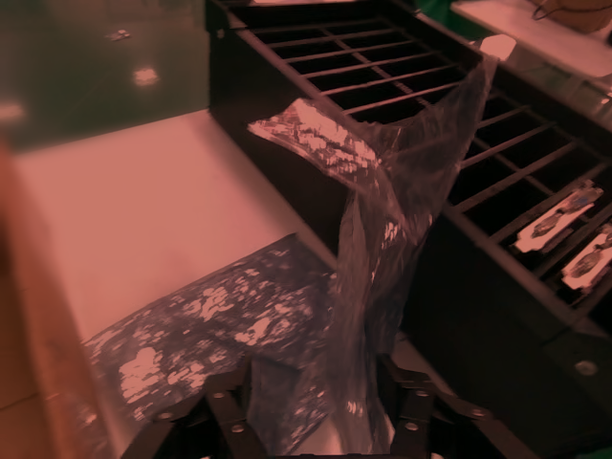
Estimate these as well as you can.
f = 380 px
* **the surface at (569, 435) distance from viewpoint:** 25.6 centimeters
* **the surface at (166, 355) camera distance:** 30.9 centimeters
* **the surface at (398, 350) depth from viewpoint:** 35.8 centimeters
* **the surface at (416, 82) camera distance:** 48.7 centimeters
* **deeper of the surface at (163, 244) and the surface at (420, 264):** the surface at (163, 244)
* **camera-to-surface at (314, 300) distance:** 36.8 centimeters
